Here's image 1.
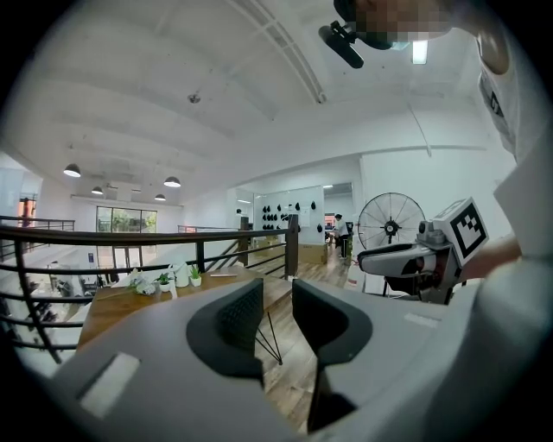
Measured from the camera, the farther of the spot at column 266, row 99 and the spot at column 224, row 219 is the spot at column 224, row 219.
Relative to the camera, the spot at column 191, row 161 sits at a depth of 3.91 m.
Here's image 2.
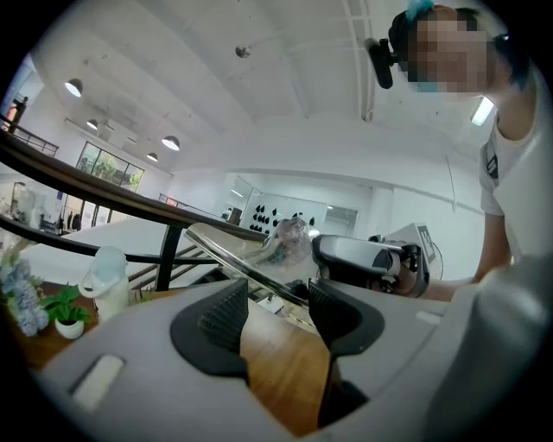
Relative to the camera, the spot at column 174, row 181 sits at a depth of 4.51 m.
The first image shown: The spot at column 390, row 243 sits 1.25 m from the camera.
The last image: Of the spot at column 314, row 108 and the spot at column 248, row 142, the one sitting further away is the spot at column 248, row 142.
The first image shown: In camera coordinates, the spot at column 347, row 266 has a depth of 3.13 m.
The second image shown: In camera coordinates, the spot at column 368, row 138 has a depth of 1.74 m.
